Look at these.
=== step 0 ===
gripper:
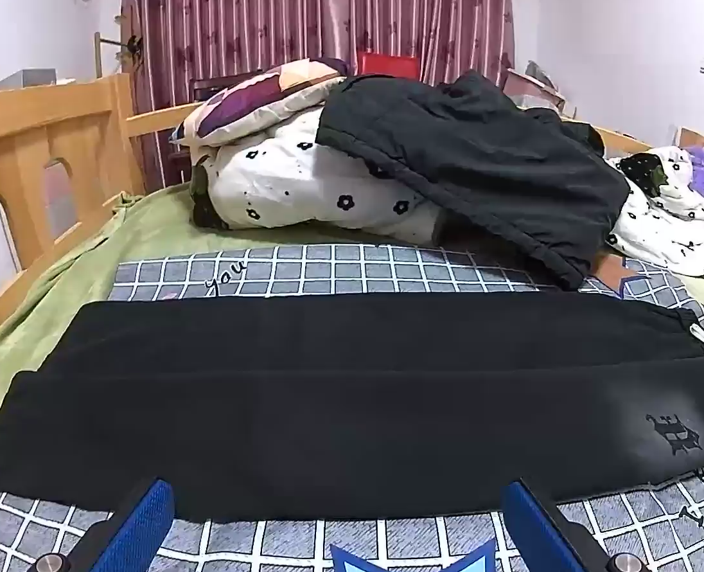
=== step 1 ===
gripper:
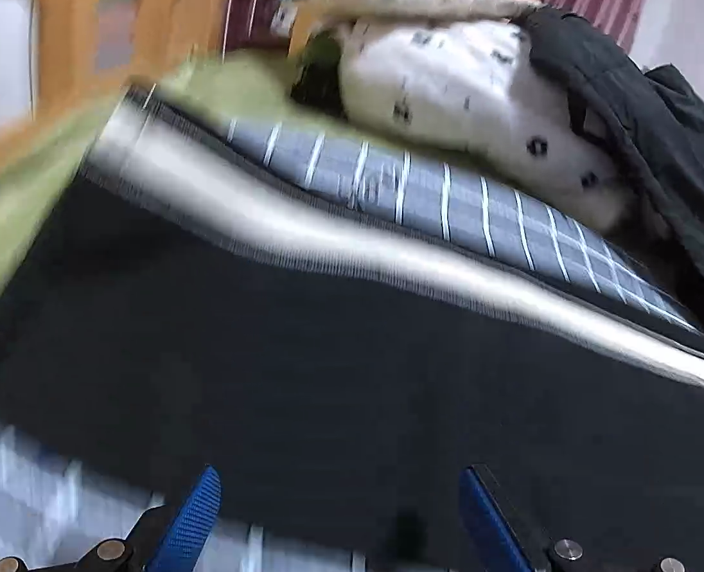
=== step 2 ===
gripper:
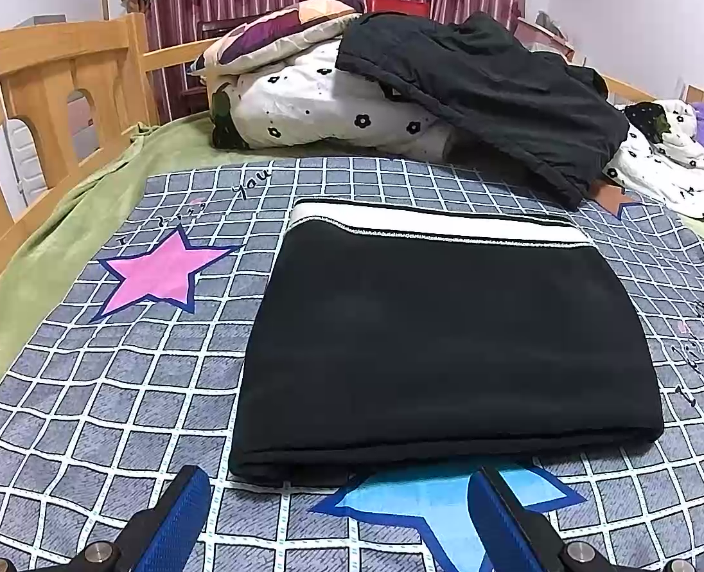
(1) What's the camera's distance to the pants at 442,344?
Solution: Roughly 269 millimeters.
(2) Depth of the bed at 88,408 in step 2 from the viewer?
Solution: Roughly 257 millimeters.
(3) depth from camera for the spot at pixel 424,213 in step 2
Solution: Roughly 391 millimeters.
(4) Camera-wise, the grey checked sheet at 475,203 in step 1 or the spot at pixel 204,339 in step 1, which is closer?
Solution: The spot at pixel 204,339 in step 1.
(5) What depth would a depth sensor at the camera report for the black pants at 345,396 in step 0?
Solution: Roughly 321 millimeters.
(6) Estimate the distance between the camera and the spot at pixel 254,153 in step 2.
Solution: Roughly 755 millimeters.
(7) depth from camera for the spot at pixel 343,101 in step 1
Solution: Roughly 507 millimeters.
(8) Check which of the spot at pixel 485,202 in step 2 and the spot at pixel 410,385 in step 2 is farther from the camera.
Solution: The spot at pixel 485,202 in step 2.
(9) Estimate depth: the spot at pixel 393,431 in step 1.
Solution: Roughly 168 millimeters.
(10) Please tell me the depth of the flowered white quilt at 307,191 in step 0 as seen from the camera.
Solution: Roughly 628 millimeters.
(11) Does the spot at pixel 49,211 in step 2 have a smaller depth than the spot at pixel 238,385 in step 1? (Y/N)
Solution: N.
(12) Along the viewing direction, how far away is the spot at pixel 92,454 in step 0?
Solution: Roughly 264 millimeters.
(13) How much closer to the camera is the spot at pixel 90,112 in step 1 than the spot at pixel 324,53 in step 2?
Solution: 286 millimeters.
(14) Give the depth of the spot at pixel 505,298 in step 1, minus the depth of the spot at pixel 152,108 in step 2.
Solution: -726 millimeters.
